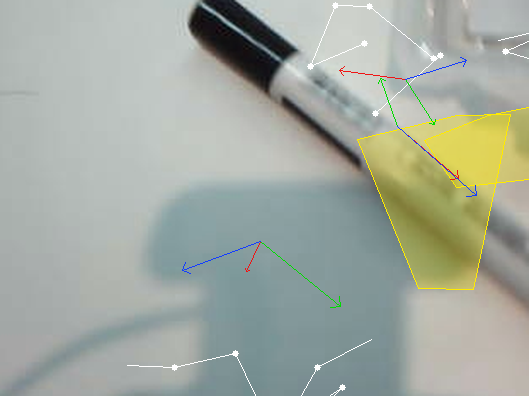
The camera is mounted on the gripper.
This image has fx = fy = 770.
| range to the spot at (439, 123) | 20.5 centimeters |
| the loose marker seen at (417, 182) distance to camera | 19.2 centimeters |
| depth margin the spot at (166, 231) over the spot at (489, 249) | 3.4 centimeters |
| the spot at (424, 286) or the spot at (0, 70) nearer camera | the spot at (424, 286) |
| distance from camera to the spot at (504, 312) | 19.7 centimeters |
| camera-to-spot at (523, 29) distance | 20.2 centimeters |
